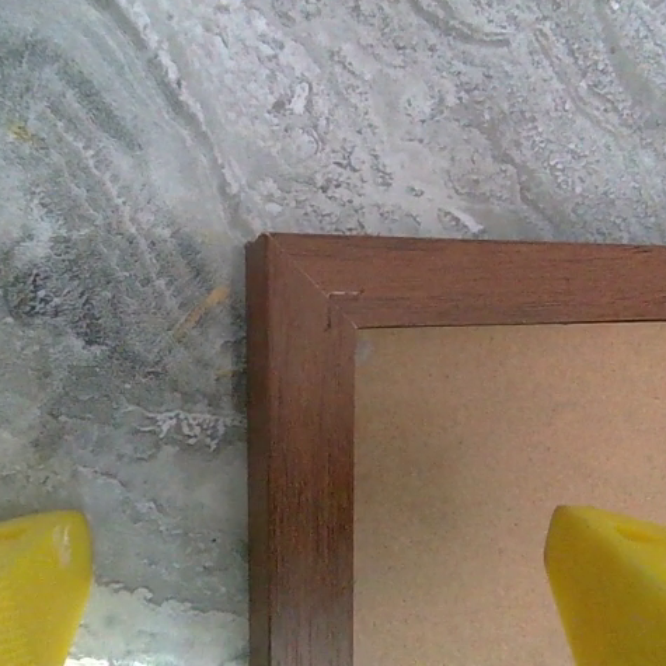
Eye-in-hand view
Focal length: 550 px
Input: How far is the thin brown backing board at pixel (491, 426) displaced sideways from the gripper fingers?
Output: It's 35 mm to the right.
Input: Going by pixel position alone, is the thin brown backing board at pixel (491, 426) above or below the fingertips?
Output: The thin brown backing board at pixel (491, 426) appears above the fingertips in the picture.
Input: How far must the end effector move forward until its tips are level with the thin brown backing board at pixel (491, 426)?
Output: Estimated 24 mm.
